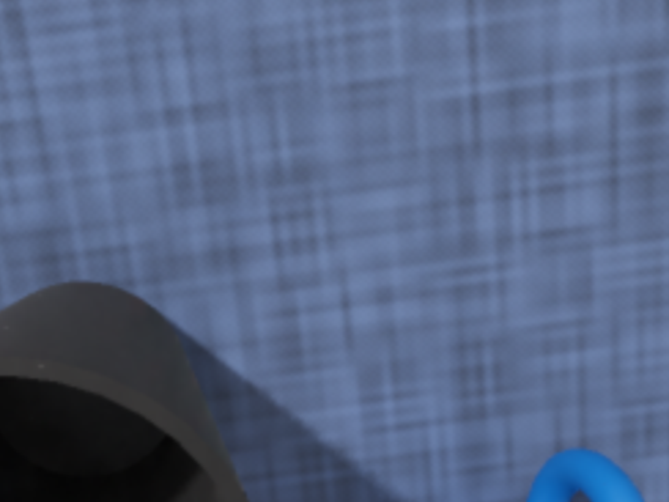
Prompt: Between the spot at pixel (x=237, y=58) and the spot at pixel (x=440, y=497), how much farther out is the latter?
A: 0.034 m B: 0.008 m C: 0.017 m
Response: A

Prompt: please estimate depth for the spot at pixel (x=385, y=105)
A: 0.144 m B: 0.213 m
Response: B

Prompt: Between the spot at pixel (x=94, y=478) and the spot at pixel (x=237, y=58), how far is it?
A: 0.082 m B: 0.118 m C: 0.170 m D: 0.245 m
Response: B

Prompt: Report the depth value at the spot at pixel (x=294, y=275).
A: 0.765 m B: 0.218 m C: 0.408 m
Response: B

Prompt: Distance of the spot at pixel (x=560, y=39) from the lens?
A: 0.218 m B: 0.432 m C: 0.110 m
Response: A

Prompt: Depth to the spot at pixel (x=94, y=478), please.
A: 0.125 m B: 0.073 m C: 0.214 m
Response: C

